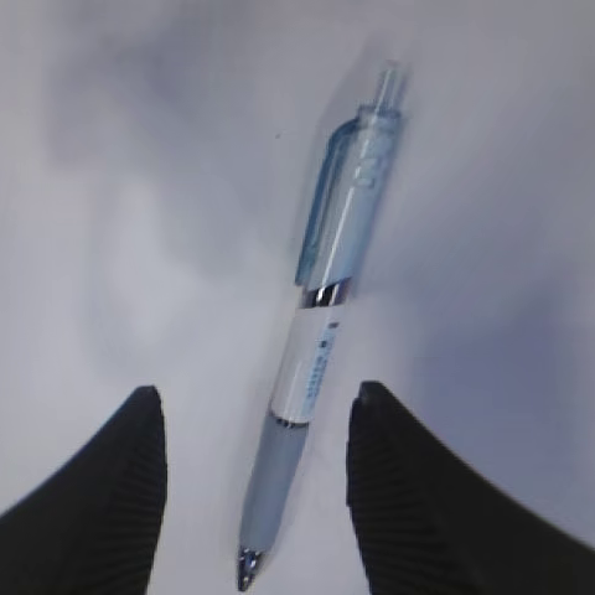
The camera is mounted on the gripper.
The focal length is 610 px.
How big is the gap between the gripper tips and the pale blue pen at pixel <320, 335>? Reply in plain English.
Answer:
1.7 inches from the fingertips.
